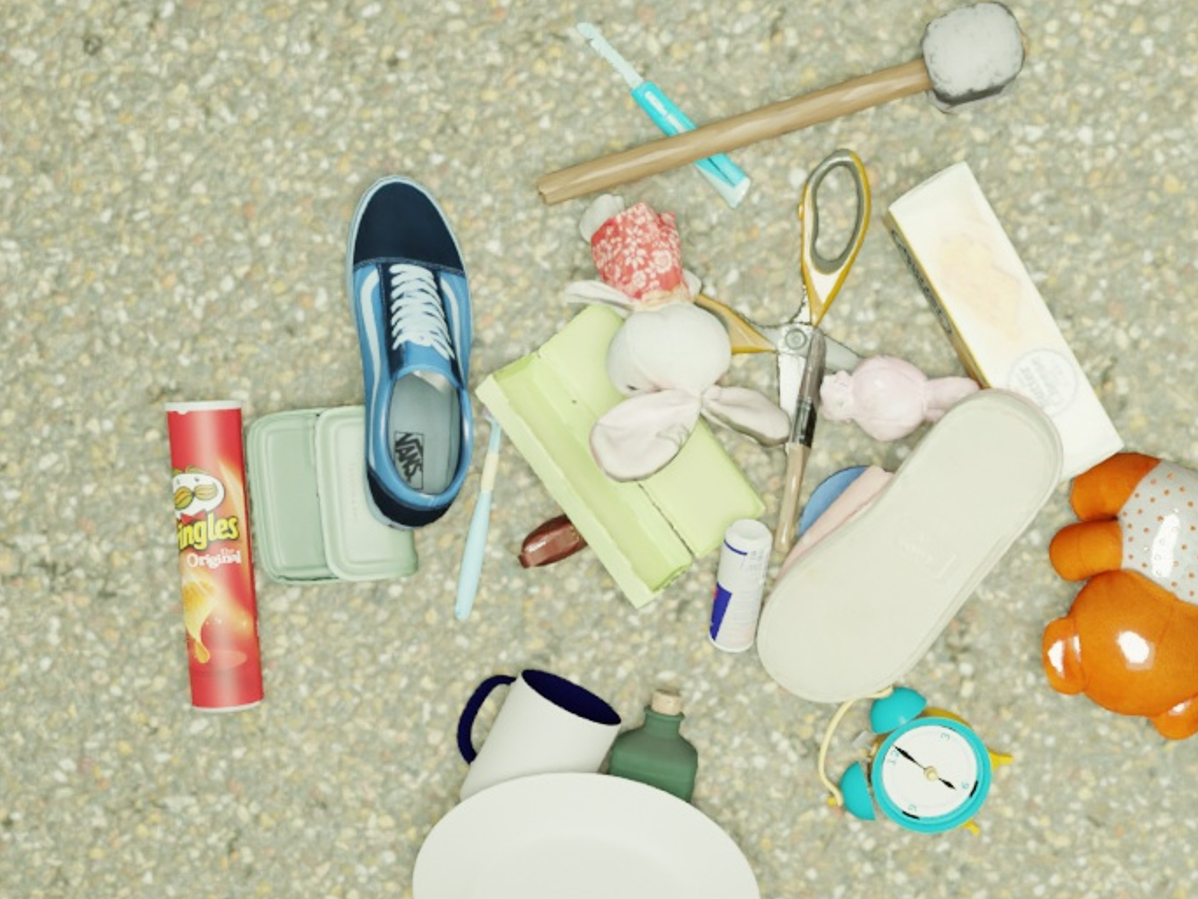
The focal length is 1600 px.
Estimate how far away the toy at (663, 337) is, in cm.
104.3
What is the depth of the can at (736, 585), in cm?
109.5
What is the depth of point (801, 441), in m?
1.07
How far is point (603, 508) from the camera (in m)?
1.07
